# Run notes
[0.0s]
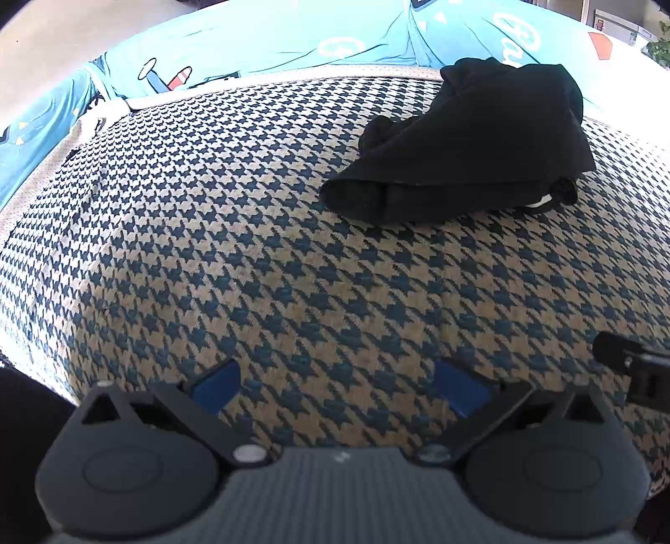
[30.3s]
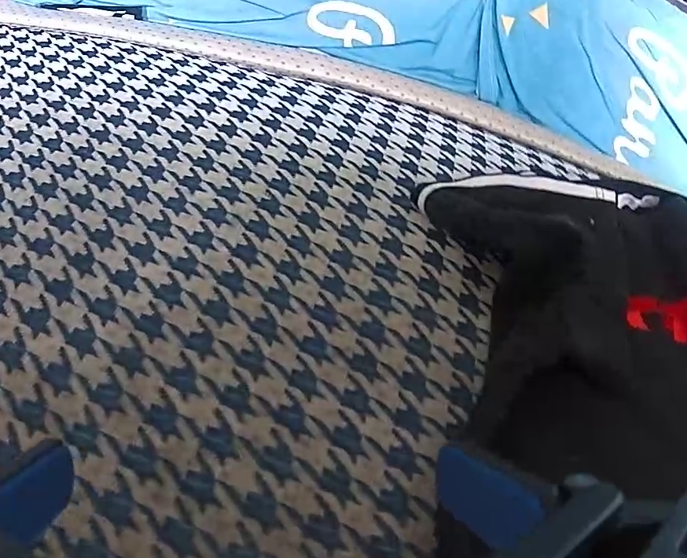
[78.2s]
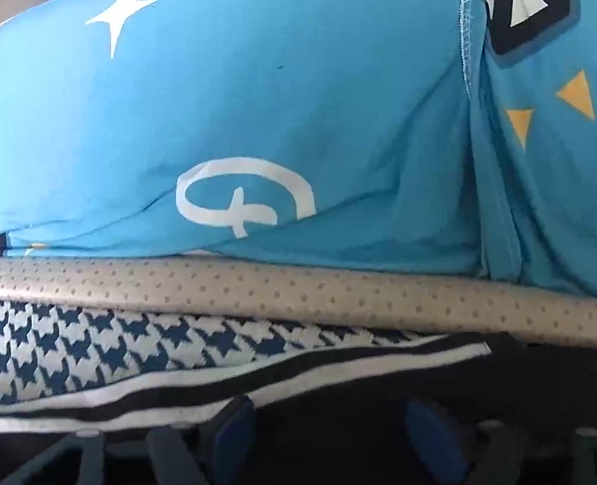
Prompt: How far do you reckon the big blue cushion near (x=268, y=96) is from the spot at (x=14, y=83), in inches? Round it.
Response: 7 in

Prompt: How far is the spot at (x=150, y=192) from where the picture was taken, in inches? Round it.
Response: 9 in

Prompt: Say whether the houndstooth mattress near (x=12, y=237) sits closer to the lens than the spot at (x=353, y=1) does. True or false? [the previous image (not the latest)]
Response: True

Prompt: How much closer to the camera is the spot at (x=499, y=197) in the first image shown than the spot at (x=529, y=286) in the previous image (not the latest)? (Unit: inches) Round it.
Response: 3 in

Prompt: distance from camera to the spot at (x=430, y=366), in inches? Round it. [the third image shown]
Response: 6 in

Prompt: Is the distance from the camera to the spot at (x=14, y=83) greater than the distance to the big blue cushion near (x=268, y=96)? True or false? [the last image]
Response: True

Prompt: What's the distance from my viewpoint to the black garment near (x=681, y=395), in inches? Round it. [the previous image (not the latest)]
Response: 11 in

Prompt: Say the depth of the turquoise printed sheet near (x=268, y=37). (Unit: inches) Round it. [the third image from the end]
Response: 16 in

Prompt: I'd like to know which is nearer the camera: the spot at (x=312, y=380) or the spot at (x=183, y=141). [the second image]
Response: The spot at (x=312, y=380)

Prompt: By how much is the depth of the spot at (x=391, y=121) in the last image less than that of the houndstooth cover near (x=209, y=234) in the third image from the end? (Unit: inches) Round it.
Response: 2 in

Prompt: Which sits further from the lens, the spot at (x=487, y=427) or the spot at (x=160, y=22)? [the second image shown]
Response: The spot at (x=160, y=22)

